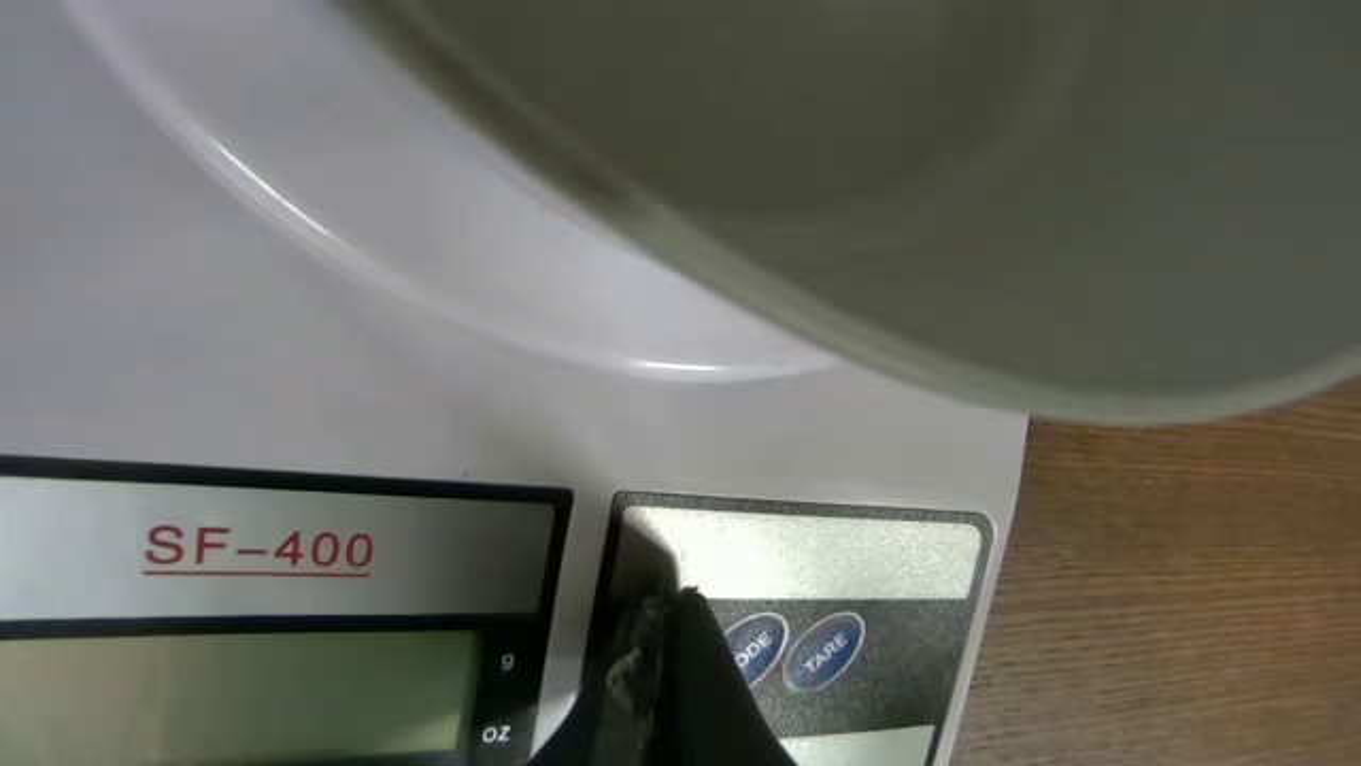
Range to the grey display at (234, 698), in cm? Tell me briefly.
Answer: Estimated at 8.0cm.
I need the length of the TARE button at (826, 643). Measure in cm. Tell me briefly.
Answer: 1.6cm.
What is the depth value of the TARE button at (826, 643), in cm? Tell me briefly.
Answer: Maybe 11.0cm.
